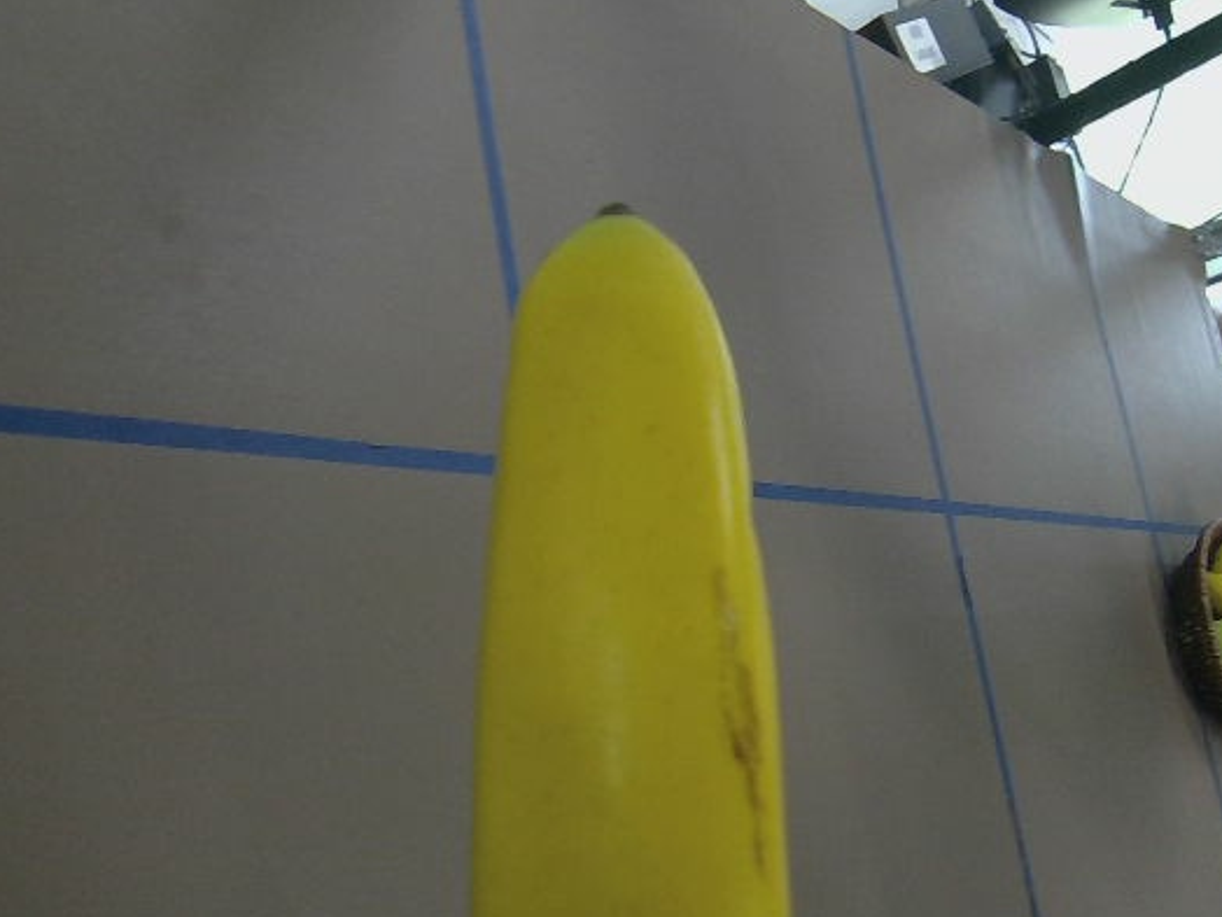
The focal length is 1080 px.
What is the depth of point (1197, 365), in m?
1.12
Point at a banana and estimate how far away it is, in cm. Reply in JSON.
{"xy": [628, 899], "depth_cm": 11.5}
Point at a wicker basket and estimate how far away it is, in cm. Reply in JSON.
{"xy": [1192, 617], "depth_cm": 93.0}
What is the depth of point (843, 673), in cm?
61.4
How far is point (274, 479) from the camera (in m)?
0.41
